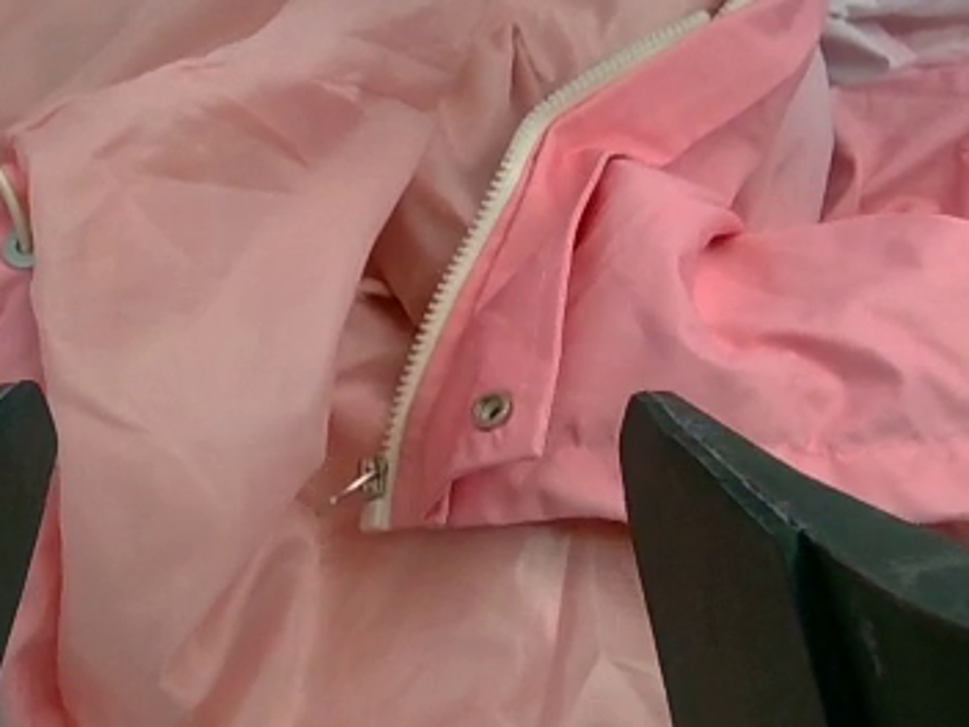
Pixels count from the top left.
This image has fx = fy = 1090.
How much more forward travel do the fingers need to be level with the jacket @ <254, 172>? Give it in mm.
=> 114 millimeters
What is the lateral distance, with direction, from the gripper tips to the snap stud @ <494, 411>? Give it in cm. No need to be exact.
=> 4 centimeters right
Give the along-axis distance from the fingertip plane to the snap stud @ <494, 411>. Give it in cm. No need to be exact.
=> 7 centimeters
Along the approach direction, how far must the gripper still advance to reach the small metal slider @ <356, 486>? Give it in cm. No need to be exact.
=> 6 centimeters
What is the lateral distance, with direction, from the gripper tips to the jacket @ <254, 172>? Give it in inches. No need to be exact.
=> 1 inch left
